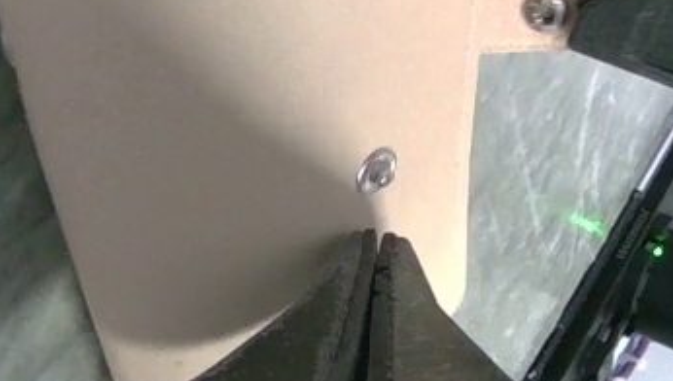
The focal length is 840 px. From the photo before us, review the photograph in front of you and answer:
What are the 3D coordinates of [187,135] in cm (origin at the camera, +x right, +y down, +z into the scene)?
(-2.0, -0.8, 11.7)

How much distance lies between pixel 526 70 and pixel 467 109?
0.391 feet

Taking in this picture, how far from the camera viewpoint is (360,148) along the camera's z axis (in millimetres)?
135

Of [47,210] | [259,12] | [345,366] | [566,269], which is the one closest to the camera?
[345,366]

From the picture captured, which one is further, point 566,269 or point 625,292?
point 625,292

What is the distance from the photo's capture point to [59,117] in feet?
0.374

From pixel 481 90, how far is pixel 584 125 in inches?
3.88

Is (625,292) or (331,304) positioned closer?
(331,304)

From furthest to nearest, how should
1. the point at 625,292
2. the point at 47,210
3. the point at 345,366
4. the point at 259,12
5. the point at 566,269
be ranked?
the point at 625,292
the point at 566,269
the point at 47,210
the point at 259,12
the point at 345,366

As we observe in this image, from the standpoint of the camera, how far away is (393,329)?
0.320 ft

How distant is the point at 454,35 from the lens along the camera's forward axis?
14.0 cm

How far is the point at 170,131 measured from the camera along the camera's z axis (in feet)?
0.382

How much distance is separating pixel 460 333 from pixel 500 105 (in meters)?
0.168

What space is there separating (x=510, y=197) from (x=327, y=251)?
15.8 cm

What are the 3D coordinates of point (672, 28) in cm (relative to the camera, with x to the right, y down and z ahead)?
(7.2, -3.5, 17.2)

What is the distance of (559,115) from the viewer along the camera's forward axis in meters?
0.298

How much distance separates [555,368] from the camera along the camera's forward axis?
1.281ft

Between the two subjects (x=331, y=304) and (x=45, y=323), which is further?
(x=45, y=323)

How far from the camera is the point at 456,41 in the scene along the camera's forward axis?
0.141 m

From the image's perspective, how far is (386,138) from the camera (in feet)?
0.453

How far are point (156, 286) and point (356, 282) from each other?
3.5 cm

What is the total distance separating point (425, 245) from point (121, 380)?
0.192 feet

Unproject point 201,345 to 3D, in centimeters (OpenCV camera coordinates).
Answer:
(-2.2, 2.5, 14.2)
